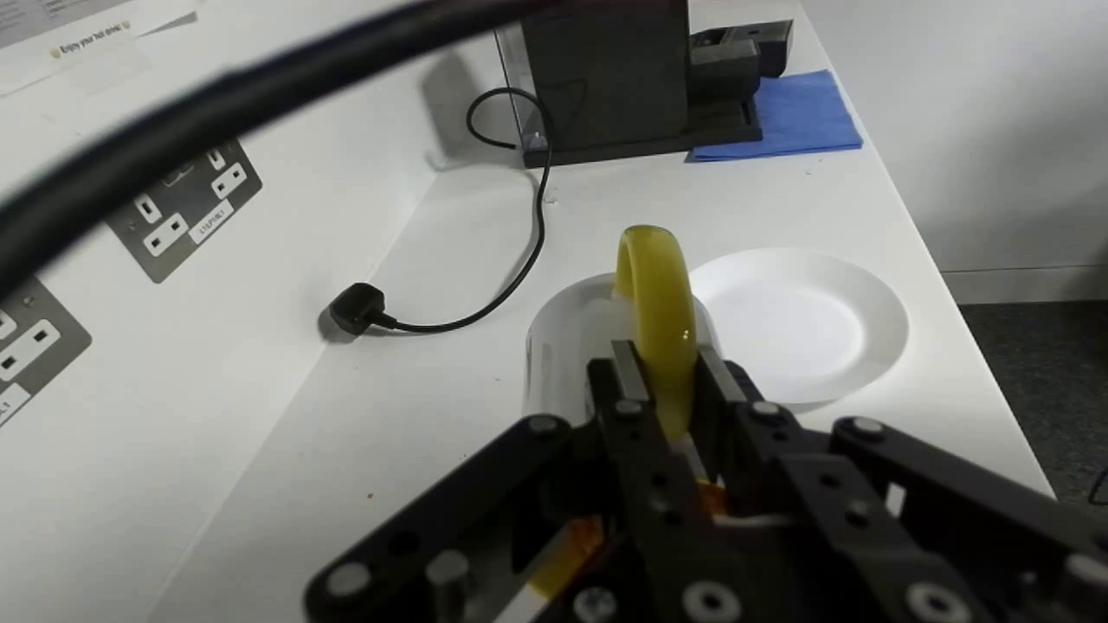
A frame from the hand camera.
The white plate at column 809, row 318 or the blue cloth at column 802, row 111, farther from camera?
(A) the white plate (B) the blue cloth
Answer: (B)
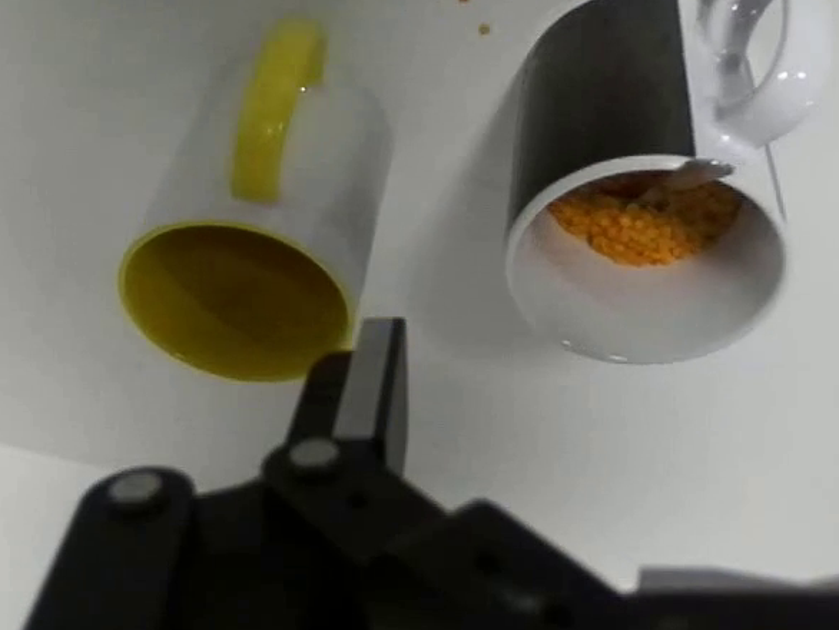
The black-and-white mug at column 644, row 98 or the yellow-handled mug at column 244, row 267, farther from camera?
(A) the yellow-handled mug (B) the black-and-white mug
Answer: (A)
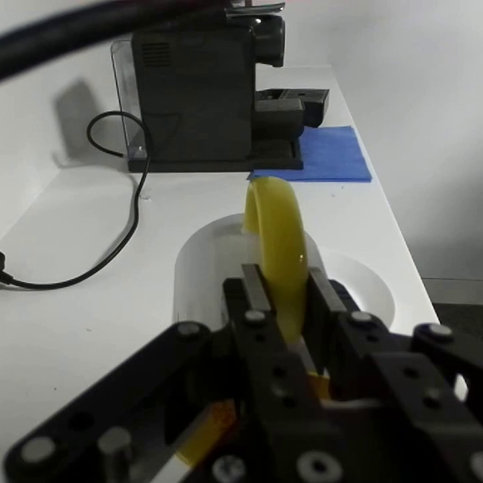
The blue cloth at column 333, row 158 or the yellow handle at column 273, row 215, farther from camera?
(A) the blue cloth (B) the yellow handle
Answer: (A)
